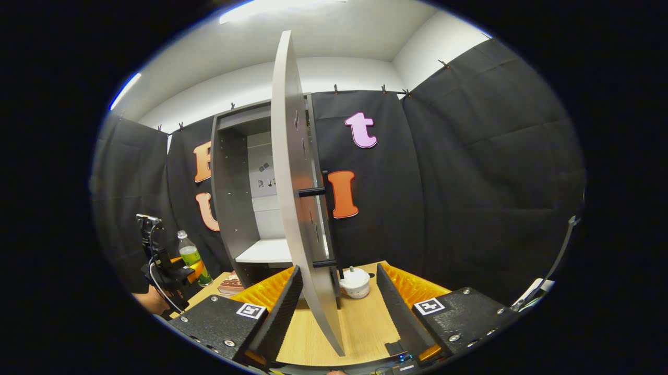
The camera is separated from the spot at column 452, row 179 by 845 mm.
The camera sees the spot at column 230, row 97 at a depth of 1151 mm.
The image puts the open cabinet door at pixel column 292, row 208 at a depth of 143 mm.
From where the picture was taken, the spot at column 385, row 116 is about 989 mm away.
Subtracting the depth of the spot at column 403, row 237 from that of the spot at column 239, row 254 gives -478 mm.
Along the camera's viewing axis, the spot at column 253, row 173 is 754 mm out.
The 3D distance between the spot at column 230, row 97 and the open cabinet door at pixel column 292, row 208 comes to 1770 mm.
